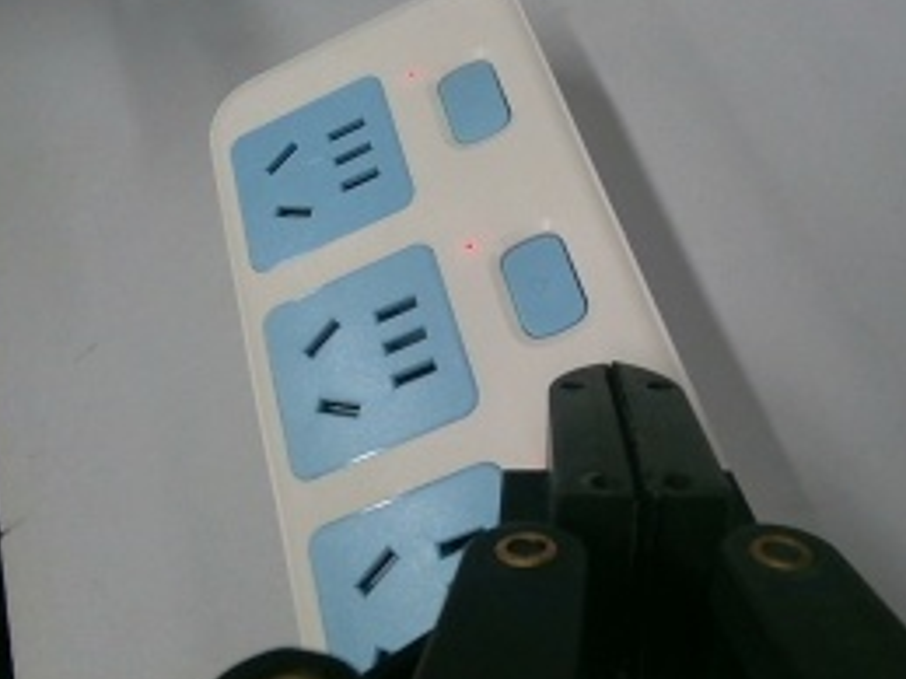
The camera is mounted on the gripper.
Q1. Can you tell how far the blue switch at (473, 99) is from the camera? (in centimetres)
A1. 14.3cm

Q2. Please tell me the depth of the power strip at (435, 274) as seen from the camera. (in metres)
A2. 0.131m

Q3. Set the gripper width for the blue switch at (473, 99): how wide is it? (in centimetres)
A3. 1.1cm

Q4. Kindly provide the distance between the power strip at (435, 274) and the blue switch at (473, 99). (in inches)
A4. 1.4in

